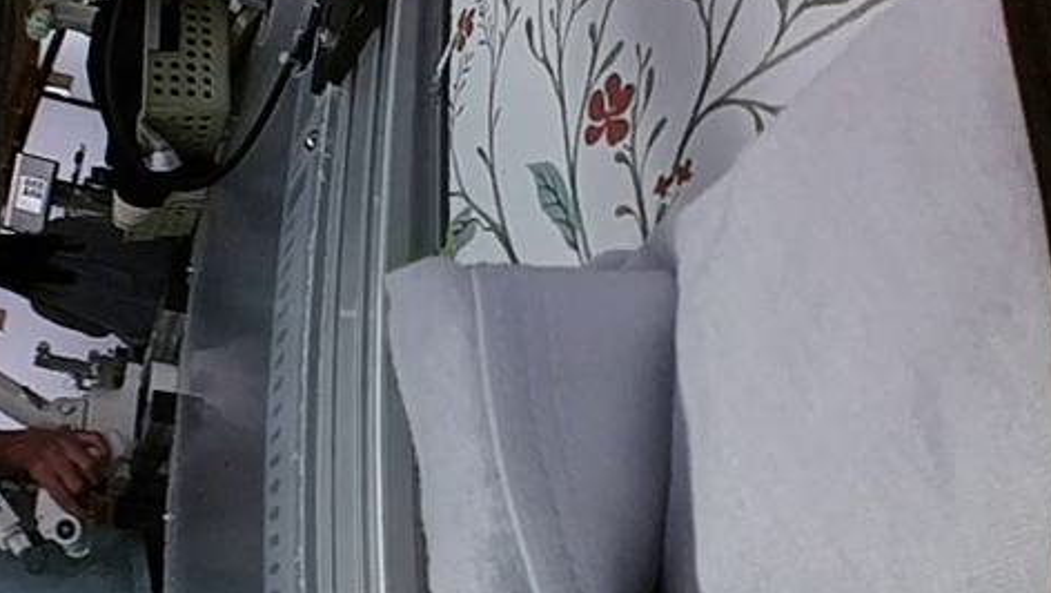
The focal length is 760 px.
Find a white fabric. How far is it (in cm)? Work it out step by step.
Location: (535, 371)
Edges: (428, 539), (659, 543)
Size in the image = sqrt((659 - 428)^2 + (543 - 539)^2) = 231 px
Real size: about 2.6 cm
Depth = focal length * real size / size in the image = 760 * 2.6 / 231 = 8.6 cm
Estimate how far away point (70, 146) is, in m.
3.223
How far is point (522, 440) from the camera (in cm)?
8.1
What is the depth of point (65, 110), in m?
3.295
